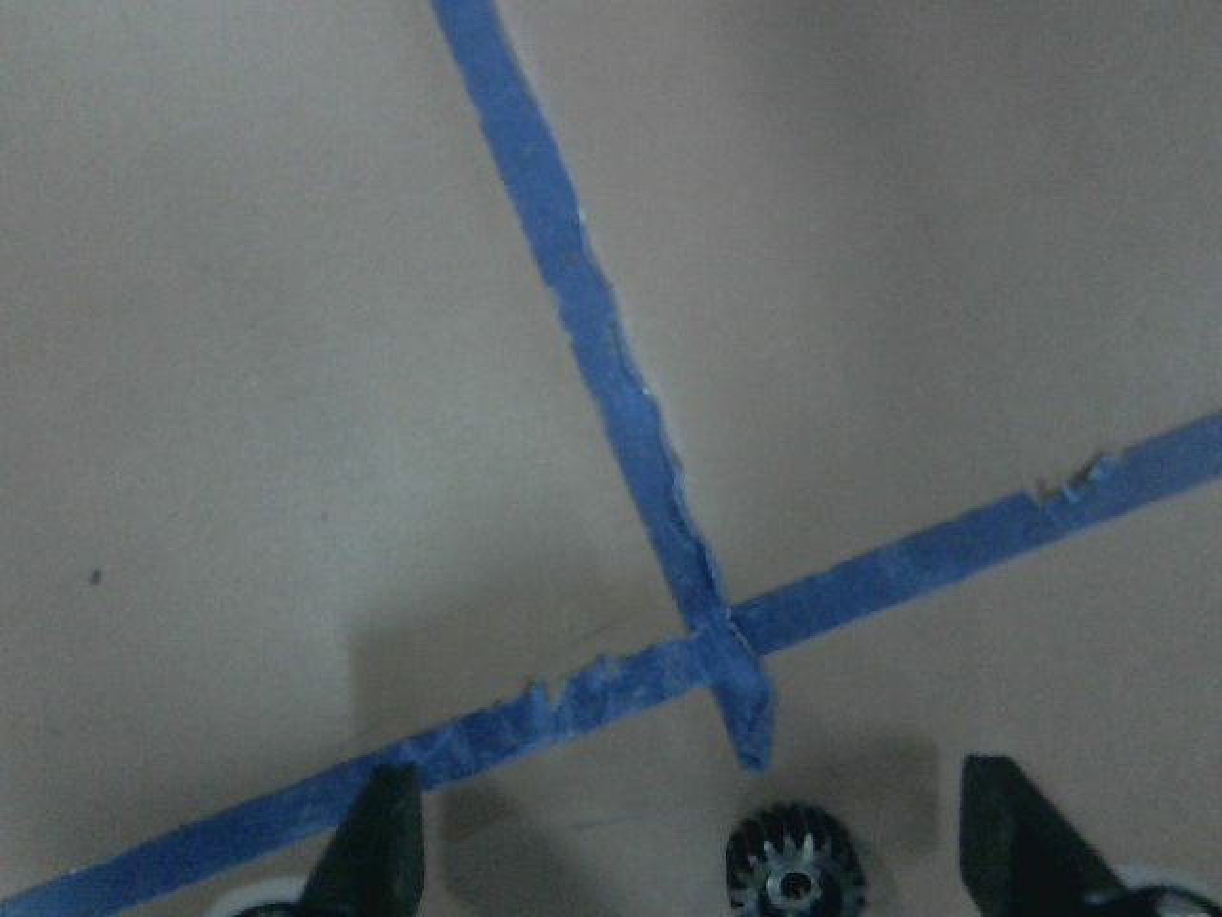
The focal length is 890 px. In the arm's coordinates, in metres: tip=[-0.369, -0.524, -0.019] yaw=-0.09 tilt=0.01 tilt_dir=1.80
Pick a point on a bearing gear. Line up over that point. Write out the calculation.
Bearing gear: at (793, 870)
Where the gripper would land: (684, 779)
Offset right in the image ≈ 0.016 m
Offset up in the image ≈ -0.009 m
Image right, in the arm's axes = (cos(yaw), sin(yaw)) = (cos(-0.09), sin(-0.09)) = (0.996, -0.090)
Image up, in the arm's axes = (-sin(yaw), cos(yaw)) = (0.090, 0.996)
Move = offset right * image right + offset up * image up = 0.016 * (0.996, -0.090) + (-0.009) * (0.090, 0.996) = (0.015, -0.010) m
Target = tip + move = (-0.369, -0.524) + (0.015, -0.010) = (-0.354, -0.534) m
Length of the move = sqrt(0.015^2 + (-0.010)^2) = 0.018 m
Lined up before moving (within 0.02 m)? 0.018 < 0.02, so yes
